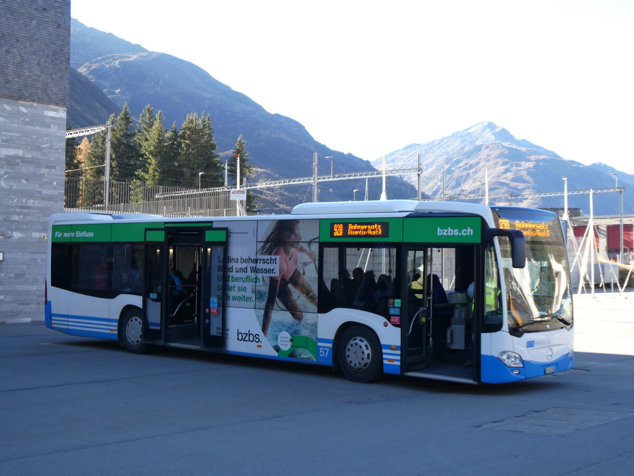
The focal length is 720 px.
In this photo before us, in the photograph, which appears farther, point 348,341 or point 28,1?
point 28,1

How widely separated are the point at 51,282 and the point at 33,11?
1043 cm

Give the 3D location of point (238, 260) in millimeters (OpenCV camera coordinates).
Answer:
(-1502, 430, 13758)

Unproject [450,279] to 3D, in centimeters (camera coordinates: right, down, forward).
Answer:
(248, 77, 1328)

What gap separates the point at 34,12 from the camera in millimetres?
23078

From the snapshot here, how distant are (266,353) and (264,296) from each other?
1041mm

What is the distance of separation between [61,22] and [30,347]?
39.5 feet

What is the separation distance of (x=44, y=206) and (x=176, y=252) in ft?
33.7

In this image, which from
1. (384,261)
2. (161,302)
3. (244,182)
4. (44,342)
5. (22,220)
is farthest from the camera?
(244,182)

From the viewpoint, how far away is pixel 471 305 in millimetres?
11445

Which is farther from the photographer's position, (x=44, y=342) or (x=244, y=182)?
(x=244, y=182)

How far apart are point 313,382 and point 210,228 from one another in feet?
12.9

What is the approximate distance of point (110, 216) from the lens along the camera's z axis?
55.6ft

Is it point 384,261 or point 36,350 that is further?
point 36,350

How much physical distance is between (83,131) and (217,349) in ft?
94.0

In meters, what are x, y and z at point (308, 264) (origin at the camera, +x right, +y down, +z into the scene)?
(-0.15, 0.46, 12.66)

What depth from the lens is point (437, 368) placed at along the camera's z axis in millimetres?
11641

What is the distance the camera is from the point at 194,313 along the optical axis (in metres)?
15.2

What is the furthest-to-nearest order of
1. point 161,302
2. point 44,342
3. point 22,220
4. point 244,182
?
point 244,182
point 22,220
point 44,342
point 161,302

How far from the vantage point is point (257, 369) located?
533 inches

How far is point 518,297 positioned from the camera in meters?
10.7

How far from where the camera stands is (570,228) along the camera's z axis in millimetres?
48719

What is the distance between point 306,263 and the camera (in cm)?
1269
